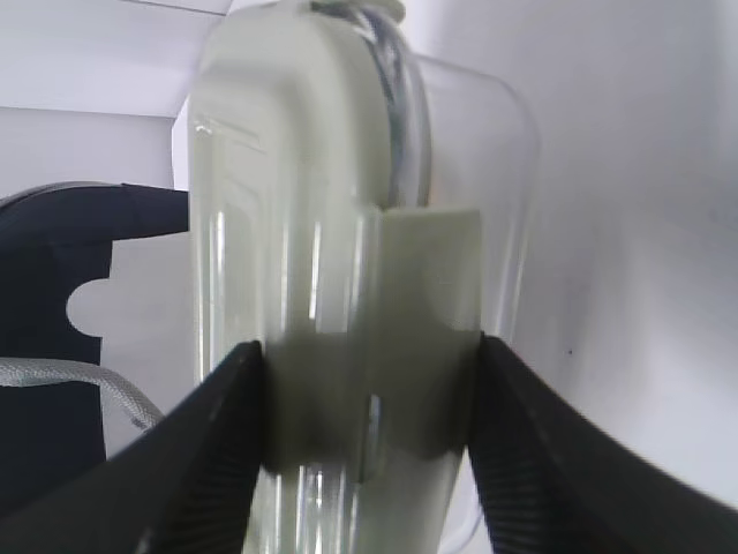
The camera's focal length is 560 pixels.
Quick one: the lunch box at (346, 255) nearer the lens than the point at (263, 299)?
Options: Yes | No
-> Yes
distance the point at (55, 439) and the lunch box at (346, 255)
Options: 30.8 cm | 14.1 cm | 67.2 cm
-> 30.8 cm
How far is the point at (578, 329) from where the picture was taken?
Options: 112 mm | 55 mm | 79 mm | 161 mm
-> 161 mm
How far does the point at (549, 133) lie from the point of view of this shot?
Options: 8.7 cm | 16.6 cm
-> 16.6 cm
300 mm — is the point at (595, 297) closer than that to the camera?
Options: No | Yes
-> Yes
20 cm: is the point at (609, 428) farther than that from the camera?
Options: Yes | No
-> No
